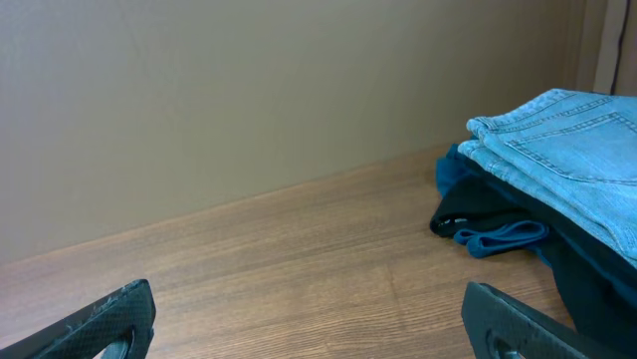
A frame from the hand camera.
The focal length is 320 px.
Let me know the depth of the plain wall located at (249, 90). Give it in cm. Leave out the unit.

54.6

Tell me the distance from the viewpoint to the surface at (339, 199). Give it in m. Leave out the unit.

0.531

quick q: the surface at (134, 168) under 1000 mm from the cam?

Yes.

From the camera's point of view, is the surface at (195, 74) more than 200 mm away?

Yes.

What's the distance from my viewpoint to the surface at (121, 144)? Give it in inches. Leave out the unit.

22.5

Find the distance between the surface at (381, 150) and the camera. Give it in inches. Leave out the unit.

24.1

